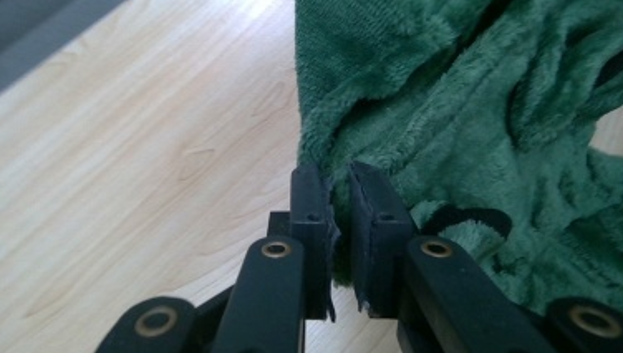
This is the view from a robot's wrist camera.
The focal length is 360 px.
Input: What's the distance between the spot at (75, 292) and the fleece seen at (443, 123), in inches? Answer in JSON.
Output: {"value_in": 9.3}
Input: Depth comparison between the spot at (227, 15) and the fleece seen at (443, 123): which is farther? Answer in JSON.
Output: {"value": "spot at (227, 15)"}
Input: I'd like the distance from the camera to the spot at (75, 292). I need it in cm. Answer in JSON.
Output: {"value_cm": 22.0}
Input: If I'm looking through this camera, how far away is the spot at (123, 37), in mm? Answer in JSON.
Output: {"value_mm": 307}
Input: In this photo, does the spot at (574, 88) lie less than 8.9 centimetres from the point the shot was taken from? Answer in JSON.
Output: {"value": false}
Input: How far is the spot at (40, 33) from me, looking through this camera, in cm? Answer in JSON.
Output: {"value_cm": 109.8}
